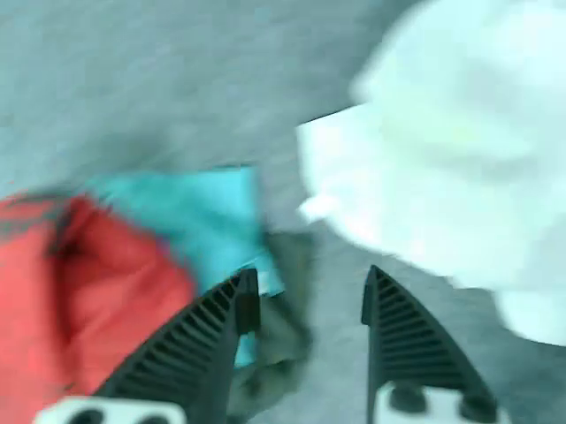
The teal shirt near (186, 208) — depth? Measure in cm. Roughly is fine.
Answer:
It's 28 centimeters away.
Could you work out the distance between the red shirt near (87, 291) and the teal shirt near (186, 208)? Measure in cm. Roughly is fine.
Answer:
The distance is about 9 centimeters.
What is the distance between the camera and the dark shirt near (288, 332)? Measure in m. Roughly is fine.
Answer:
I'd estimate 0.27 meters.
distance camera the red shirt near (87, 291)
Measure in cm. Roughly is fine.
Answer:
Estimated at 21 centimeters.
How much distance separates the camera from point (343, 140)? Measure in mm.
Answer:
Its depth is about 266 millimeters.
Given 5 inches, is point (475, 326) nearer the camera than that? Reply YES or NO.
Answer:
NO.
